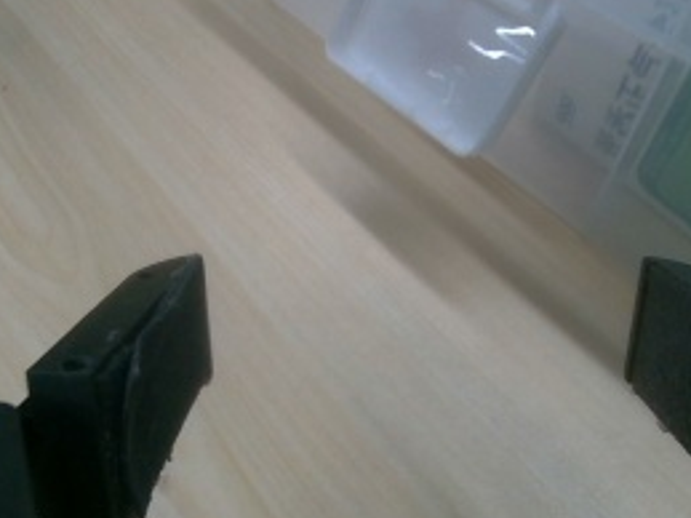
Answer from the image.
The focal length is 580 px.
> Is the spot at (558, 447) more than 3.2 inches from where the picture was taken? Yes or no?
yes
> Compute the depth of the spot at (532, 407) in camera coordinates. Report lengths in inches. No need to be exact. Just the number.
7
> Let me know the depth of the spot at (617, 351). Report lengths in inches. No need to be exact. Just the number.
7
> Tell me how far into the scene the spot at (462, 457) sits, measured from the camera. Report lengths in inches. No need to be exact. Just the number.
7
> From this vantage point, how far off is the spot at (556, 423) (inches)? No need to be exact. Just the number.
7
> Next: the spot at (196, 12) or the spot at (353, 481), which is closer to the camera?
spot at (353, 481)
